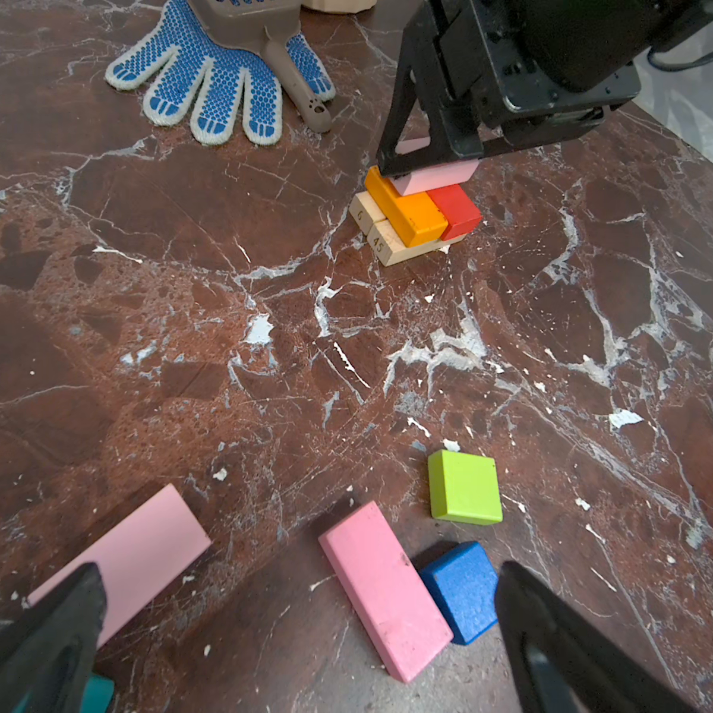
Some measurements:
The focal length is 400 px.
Query: Would a move to the left bring the gripper in line with the pale pink block at (x=139, y=555)?
A) No
B) Yes
Result: B
Query: Would a move to the left bring the gripper in line with the green cube at (x=464, y=486)?
A) Yes
B) No
Result: B
Query: Would a move to the left bring the gripper in line with the blue cube at (x=462, y=589)?
A) No
B) Yes
Result: A
Query: How far ahead, along the approach direction, is the blue cube at (x=462, y=589) from the gripper fingers?
A) 0.05m
B) 0.03m
Result: A
